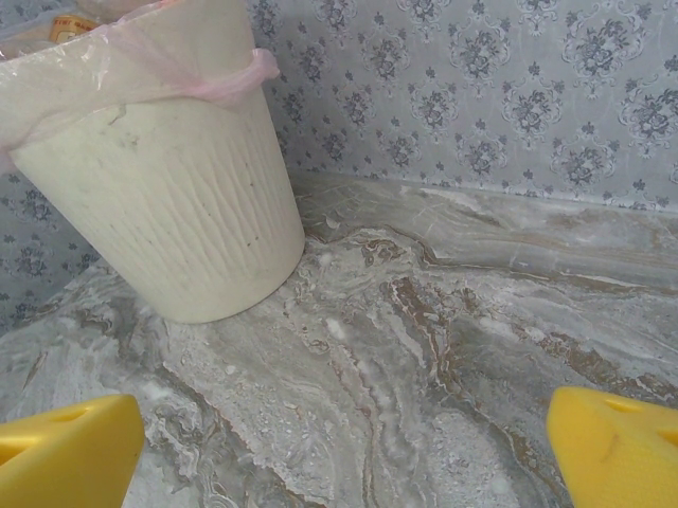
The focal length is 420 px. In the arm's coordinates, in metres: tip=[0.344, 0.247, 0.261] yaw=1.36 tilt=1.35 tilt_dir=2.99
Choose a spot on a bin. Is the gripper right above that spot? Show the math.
Bin: pixel (160, 180)
Where the gripper would land: below the image
Error right in the image ≈ -0.171 m
Error up in the image ≈ 0.270 m
Image right, in the arm's axes = (cos(yaw), sin(yaw)) = (cos(1.36), sin(1.36)) = (0.209, 0.978)
Image up, in the arm's axes = (-sin(yaw), cos(yaw)) = (-0.978, 0.209)
Move = error right * image right + error up * image up = -0.171 * (0.209, 0.978) + 0.270 * (-0.978, 0.209) = (-0.300, -0.111) m
Goal = tip + move = (0.344, 0.247) + (-0.300, -0.111) = (0.044, 0.136) m
Distance to move = sqrt((-0.300)^2 + (-0.111)^2) = 0.320 m
Lined up (within 0.02 m)? 0.320 >= 0.02, so no
